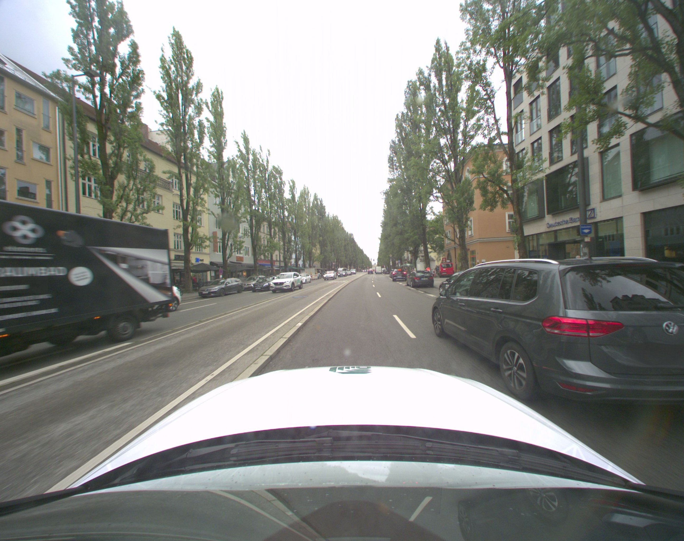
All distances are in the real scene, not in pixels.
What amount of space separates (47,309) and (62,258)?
3.53ft

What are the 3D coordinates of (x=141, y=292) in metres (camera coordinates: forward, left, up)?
(7.28, 5.84, -0.66)

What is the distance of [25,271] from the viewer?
490 centimetres

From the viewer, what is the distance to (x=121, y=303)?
6.68m

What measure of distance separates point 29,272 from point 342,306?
28.2 feet

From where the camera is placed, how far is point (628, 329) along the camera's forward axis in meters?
2.10

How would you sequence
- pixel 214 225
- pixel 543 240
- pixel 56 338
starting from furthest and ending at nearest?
pixel 214 225 → pixel 543 240 → pixel 56 338

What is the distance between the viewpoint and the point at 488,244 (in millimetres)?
33950

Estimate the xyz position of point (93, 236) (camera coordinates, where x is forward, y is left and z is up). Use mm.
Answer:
(6136, 6080, 759)

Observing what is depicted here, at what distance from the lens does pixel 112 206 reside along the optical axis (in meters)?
16.8

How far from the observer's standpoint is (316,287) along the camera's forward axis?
23041 millimetres

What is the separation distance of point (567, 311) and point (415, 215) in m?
39.1

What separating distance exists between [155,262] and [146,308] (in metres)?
1.39

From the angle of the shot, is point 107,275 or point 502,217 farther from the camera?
point 502,217

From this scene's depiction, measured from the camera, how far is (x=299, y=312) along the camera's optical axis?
29.7ft

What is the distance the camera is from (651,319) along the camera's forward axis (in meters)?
2.11

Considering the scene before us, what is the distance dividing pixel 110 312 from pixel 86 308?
56 cm

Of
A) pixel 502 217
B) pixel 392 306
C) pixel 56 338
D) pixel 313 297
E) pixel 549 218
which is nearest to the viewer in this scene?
pixel 56 338

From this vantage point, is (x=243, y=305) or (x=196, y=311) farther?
(x=243, y=305)

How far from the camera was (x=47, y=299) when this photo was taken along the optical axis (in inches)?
203

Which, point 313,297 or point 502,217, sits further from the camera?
point 502,217

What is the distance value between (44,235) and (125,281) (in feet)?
6.55

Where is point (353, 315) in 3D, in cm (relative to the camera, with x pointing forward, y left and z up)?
(860, -22, -153)
